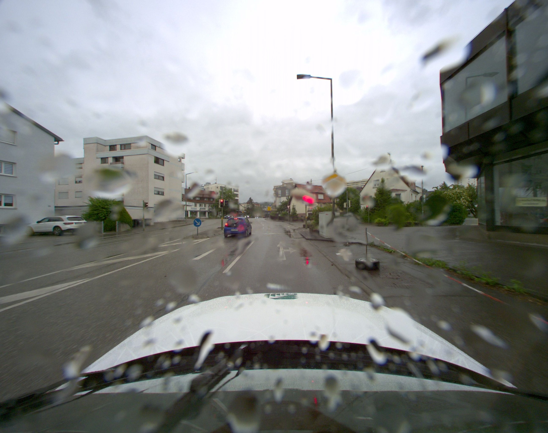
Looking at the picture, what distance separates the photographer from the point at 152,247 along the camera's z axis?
10.1 m

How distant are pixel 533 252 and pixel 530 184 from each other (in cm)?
270

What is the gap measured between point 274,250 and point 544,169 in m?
9.37

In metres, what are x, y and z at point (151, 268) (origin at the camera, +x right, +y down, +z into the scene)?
(-3.75, 1.55, 6.09)

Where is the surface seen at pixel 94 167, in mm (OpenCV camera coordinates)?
(-33280, -8582, 37228)

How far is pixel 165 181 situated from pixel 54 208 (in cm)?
2047

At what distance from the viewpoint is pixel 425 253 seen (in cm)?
657

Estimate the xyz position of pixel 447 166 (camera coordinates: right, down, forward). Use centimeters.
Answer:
(946, -266, 1141)

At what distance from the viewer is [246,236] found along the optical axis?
14.3 m

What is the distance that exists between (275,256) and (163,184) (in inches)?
1520

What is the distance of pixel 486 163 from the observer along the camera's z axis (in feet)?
27.0

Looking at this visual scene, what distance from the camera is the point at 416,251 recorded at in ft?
20.0

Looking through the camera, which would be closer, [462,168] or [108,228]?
[462,168]

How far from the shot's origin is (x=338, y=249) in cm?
846

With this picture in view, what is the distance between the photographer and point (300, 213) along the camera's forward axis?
50.0 m

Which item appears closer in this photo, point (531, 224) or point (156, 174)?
point (531, 224)

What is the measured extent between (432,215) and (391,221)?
13.6m

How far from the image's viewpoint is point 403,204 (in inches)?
1352

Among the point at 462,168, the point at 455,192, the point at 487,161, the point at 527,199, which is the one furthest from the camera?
the point at 455,192

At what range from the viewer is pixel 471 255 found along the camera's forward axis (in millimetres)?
5819

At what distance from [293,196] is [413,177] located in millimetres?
25836

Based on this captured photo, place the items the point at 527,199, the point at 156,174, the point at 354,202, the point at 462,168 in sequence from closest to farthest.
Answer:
1. the point at 527,199
2. the point at 462,168
3. the point at 156,174
4. the point at 354,202

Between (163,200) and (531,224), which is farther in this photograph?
(163,200)
